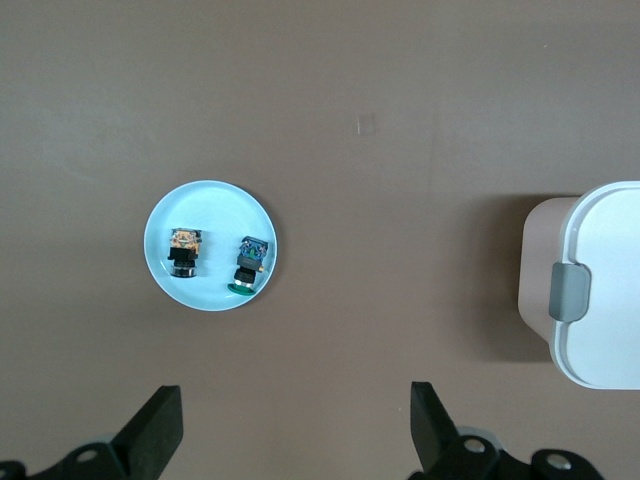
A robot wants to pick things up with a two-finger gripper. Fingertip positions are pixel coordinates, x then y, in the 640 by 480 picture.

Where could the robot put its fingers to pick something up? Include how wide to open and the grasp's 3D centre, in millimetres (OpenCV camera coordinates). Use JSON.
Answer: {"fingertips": [[227, 270], [249, 306]], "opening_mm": 60, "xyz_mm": [-122, 64, 559]}

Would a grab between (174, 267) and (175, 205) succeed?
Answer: No

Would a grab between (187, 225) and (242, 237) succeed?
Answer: No

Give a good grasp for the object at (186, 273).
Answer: [[167, 248], [207, 254]]

